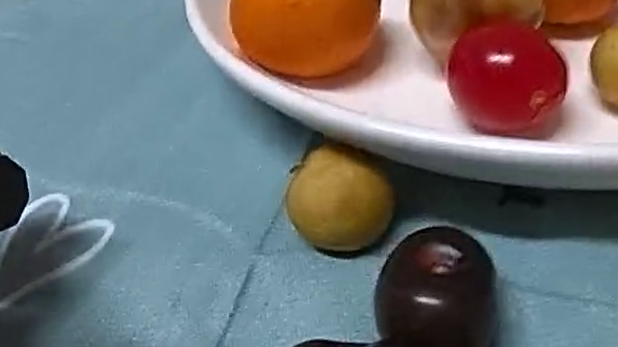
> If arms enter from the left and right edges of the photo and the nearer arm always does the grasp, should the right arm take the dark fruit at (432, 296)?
yes
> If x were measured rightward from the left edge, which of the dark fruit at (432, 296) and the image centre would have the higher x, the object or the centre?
the object
